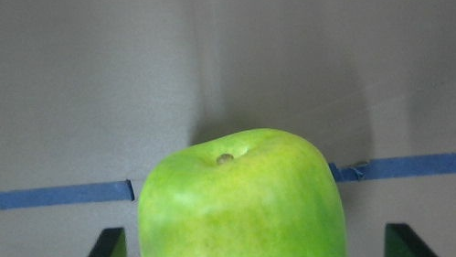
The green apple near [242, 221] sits 2.5 centimetres from the gripper's fingertips.
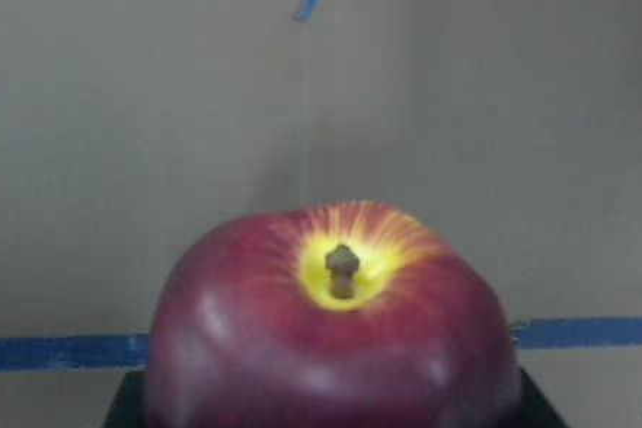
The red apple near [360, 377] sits 1.7 centimetres from the gripper's fingertips.
